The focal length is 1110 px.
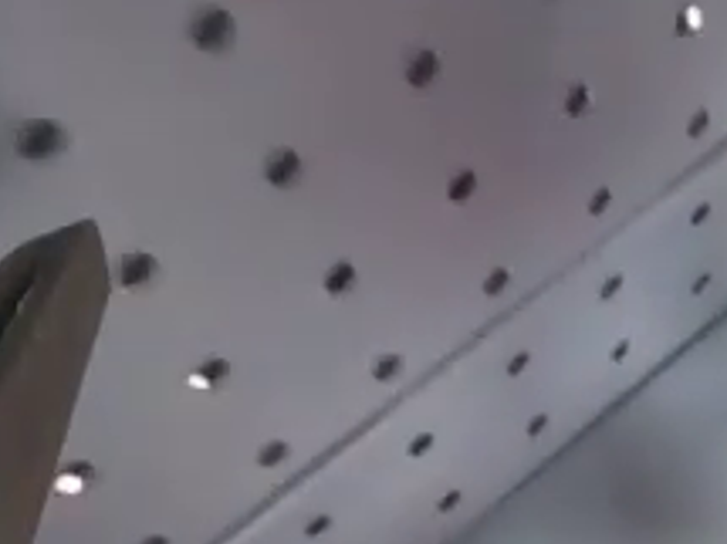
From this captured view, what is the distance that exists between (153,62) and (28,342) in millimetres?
43

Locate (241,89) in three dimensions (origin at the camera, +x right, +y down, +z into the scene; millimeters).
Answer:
(-15, -23, 145)

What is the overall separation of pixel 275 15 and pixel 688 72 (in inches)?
3.43

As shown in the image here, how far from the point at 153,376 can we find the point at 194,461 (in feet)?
0.069

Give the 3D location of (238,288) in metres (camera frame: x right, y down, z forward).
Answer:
(-0.018, 0.003, 0.163)

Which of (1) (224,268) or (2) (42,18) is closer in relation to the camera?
(2) (42,18)

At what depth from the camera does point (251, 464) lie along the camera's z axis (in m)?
0.185

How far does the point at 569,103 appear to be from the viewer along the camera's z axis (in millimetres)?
186

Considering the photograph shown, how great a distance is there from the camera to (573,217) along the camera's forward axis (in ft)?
0.653

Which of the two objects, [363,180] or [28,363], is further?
[363,180]

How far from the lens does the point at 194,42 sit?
13.7 centimetres

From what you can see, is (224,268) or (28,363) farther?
(224,268)

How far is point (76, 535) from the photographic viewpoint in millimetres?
171

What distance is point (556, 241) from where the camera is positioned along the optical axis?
199 millimetres

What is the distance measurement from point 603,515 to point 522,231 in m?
0.075

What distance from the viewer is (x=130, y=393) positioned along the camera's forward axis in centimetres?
16.2

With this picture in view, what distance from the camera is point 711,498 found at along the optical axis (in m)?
0.229

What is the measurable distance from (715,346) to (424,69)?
0.123 meters

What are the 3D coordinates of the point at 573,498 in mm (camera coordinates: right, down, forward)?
(46, 49, 236)

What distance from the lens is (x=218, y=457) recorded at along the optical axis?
0.180 meters

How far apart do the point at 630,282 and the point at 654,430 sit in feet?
0.133
